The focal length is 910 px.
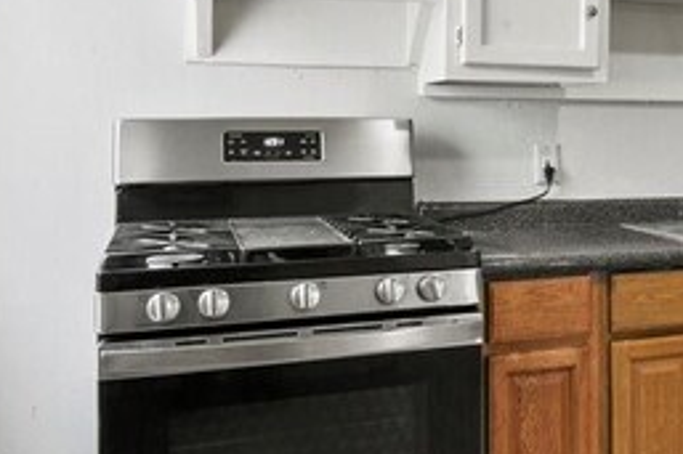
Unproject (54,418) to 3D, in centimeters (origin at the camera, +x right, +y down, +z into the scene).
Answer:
(-71, 48, 258)

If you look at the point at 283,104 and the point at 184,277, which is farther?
the point at 283,104

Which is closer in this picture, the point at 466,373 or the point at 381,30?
the point at 466,373

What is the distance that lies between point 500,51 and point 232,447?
1159 mm

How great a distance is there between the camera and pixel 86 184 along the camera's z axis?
2.52 metres

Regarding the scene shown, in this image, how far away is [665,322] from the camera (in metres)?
2.16

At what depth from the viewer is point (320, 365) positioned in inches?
76.4

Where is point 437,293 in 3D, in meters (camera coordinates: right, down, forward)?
(0.21, 0.14, 1.99)

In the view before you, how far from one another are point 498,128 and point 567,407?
904mm

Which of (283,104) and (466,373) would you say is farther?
(283,104)

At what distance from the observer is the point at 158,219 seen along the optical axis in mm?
2440

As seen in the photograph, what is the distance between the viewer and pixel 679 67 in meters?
2.74

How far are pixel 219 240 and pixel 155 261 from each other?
26 cm

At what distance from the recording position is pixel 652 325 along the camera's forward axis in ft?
7.07

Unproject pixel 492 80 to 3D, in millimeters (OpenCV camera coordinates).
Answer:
(412, -397, 2419)

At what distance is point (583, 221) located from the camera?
271 cm

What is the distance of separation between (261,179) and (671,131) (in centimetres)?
130

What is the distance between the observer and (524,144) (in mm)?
2686

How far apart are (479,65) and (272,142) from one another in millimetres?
581

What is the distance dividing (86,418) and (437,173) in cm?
113

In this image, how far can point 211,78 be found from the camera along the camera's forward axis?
254 cm
